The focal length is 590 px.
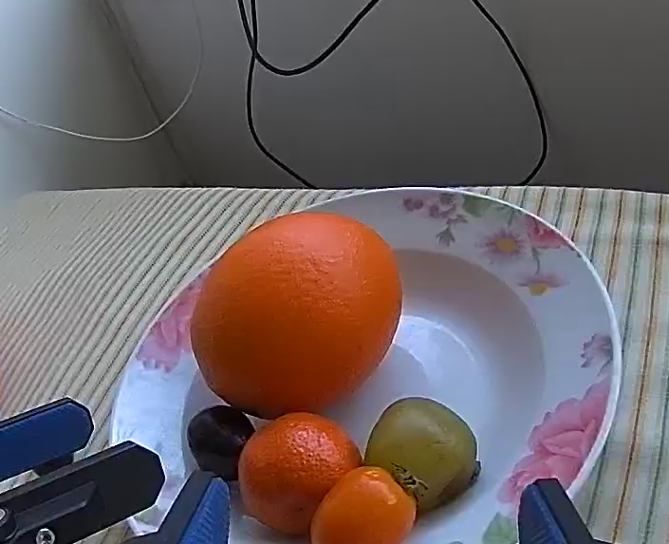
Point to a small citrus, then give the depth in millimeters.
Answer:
(362, 517), 135 millimeters

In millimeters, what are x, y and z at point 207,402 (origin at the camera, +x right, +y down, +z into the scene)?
(-48, 48, 213)

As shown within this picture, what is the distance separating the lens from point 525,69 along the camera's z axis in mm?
418

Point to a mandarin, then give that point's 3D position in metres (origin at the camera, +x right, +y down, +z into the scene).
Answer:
(297, 472), at (-0.010, 0.054, 0.152)

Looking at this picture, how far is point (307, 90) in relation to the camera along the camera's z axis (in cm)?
52.2

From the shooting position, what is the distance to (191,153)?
0.652m

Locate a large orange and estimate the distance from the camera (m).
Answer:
[297,312], 0.170 m

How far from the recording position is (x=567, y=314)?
176 mm

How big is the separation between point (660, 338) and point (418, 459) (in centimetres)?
10.5

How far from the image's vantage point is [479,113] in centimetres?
46.4

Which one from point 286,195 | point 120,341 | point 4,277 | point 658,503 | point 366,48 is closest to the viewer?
point 658,503

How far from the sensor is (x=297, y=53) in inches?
19.45

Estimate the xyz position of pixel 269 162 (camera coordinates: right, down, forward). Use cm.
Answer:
(-6.8, -11.5, 60.7)

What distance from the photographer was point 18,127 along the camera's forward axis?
499mm

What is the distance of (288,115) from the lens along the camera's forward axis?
21.69 inches

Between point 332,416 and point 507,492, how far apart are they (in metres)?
0.074

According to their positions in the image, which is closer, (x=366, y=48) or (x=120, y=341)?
(x=120, y=341)

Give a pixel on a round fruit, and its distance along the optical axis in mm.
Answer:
[420,451], 152 mm

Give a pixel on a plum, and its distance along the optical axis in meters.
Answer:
(217, 439), 0.178 meters

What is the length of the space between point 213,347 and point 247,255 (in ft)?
0.100

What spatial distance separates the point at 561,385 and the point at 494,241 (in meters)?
0.071

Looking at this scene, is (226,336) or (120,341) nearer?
(226,336)

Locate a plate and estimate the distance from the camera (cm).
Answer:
[565,269], 18.6 cm
